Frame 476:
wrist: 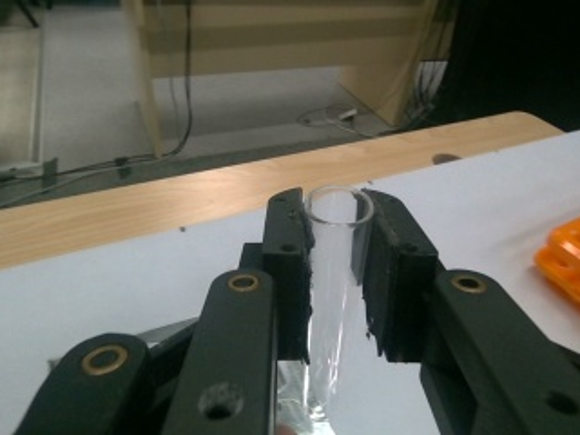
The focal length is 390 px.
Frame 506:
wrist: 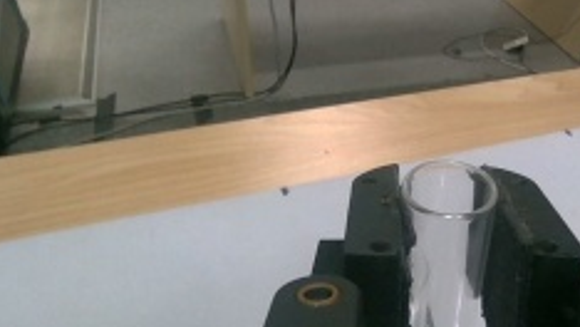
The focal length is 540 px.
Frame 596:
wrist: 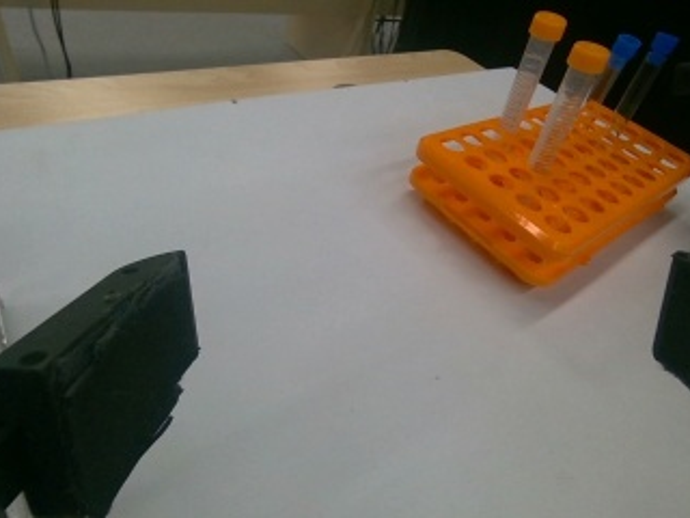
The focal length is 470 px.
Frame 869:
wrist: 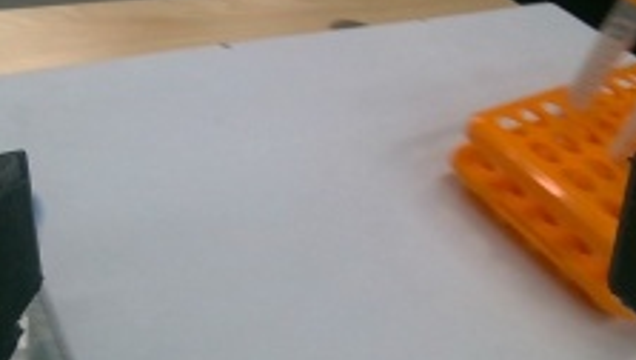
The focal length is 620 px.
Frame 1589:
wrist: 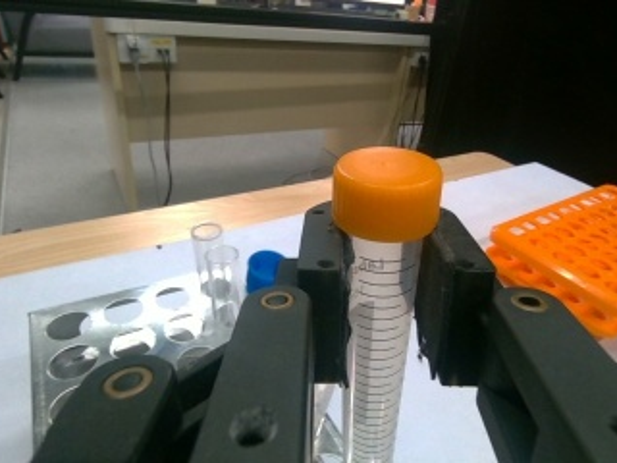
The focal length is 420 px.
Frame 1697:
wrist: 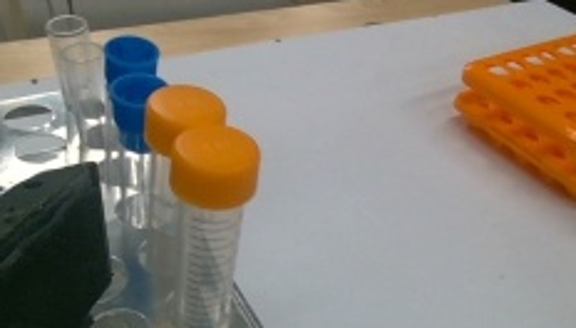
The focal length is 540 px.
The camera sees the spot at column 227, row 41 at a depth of 51.3 cm.
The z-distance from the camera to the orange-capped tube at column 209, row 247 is 13.9 cm.
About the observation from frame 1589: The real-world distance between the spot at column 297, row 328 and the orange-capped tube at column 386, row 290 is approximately 3.4 cm.
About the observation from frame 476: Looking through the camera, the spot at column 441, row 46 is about 175.5 cm away.
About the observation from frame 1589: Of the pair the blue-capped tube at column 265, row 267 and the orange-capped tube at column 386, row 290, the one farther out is the blue-capped tube.
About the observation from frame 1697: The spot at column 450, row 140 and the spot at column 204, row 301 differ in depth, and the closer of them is the spot at column 204, row 301.
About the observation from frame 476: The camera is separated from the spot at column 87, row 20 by 293.7 cm.
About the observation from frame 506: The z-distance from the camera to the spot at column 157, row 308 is 25.5 cm.
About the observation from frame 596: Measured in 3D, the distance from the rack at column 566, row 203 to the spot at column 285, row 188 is 18.5 cm.
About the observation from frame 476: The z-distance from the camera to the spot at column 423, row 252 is 7.9 cm.
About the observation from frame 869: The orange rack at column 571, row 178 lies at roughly 33.1 cm from the camera.
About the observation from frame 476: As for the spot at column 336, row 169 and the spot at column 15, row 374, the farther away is the spot at column 336, row 169.
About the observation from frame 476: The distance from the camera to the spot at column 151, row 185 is 41.5 cm.
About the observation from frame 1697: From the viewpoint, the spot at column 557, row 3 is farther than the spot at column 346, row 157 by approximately 94.6 cm.
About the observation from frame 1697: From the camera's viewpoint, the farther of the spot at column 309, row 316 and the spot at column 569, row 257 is the spot at column 569, row 257.
